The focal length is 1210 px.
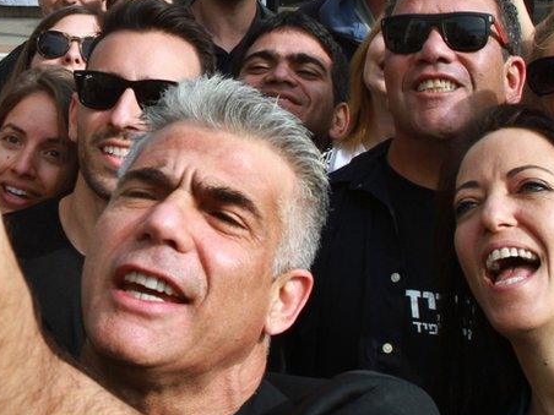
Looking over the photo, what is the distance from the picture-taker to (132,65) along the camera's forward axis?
3661 mm

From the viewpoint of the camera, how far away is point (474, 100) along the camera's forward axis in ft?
12.4

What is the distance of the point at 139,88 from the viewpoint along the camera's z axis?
11.8 feet

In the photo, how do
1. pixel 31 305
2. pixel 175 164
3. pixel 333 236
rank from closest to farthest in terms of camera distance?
1. pixel 31 305
2. pixel 175 164
3. pixel 333 236

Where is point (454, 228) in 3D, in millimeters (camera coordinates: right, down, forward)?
(431, 50, 2959)

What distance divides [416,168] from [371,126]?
2.69 feet

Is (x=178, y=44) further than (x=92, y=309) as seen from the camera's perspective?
Yes

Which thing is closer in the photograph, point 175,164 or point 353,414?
point 353,414

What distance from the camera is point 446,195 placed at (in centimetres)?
299

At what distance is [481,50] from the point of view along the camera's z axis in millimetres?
3794

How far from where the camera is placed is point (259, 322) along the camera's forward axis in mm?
2457

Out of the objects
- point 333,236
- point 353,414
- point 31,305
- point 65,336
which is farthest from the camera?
point 333,236

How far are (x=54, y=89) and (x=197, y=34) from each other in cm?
60

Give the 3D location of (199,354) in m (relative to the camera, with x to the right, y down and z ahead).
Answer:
(-0.15, 0.28, 2.32)

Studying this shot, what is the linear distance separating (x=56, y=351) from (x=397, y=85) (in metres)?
2.44

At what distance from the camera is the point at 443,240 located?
9.84ft

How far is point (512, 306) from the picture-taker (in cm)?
267

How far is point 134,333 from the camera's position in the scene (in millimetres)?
2264

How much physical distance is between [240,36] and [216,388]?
346cm

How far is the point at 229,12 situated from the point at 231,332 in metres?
3.46

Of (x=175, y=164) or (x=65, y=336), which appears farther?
(x=65, y=336)

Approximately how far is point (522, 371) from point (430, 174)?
963 millimetres

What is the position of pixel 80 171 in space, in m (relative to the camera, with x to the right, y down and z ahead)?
(-0.59, -0.11, 3.59)
